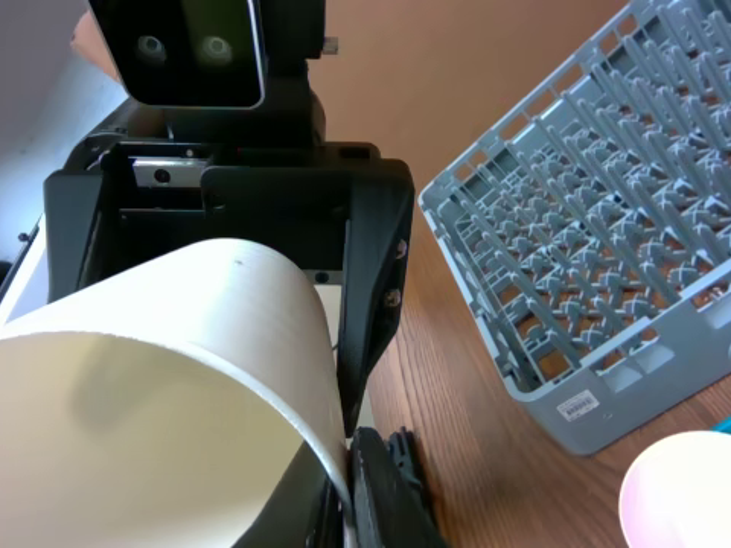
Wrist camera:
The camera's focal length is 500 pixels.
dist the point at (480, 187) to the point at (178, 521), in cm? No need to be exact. Approximately 80 cm
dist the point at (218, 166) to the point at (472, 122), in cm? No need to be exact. Approximately 79 cm
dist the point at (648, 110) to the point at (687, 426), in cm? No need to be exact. Approximately 44 cm
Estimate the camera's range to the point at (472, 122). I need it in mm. Approximately 876 mm
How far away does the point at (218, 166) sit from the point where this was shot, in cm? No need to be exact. Approximately 16 cm
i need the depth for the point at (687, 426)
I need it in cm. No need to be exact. Approximately 44 cm
